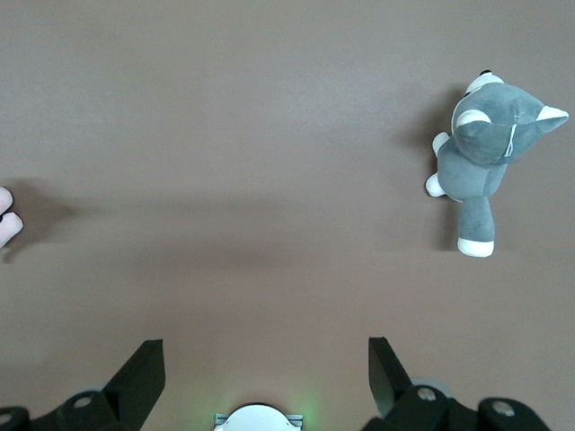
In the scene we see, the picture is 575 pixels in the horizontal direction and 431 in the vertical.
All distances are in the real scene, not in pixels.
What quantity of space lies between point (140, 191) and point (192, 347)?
325 mm

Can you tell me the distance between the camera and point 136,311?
67.8cm

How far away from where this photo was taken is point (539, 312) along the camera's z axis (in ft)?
2.216

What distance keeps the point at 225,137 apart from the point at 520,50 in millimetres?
524

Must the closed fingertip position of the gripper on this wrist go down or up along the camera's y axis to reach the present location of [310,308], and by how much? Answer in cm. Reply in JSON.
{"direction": "down", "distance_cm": 11.9}

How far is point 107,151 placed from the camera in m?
0.617

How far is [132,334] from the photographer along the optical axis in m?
0.688

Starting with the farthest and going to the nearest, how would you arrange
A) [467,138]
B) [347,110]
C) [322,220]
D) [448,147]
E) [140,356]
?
1. [322,220]
2. [347,110]
3. [448,147]
4. [467,138]
5. [140,356]

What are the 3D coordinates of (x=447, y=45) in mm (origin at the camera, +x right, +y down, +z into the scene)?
(267, -290, 581)

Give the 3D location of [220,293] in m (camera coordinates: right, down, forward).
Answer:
(-0.134, 0.147, 0.672)

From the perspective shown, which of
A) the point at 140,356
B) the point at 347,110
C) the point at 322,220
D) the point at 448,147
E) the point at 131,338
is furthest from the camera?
the point at 131,338

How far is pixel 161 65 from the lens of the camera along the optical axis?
589 millimetres

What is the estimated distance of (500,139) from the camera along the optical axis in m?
0.466

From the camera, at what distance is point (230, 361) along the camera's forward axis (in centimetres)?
70.1

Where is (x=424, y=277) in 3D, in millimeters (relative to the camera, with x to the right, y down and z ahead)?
(258, 115, 664)

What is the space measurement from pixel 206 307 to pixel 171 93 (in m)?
0.400

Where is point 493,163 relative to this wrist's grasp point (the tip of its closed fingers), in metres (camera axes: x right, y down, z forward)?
(0.307, -0.137, 0.337)

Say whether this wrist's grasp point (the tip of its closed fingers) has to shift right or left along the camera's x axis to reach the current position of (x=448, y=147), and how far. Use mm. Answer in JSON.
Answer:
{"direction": "right", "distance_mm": 267}

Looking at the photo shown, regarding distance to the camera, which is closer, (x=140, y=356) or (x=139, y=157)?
(x=140, y=356)

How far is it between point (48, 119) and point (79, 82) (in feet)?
0.291

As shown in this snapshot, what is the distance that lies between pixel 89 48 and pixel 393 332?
75.8 cm

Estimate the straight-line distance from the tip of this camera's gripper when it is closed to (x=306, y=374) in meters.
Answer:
0.605

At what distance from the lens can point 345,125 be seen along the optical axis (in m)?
0.609

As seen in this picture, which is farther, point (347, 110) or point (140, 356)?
point (347, 110)

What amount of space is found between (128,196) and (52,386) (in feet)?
1.452

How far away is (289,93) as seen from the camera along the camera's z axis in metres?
0.599

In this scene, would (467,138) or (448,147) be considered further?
(448,147)
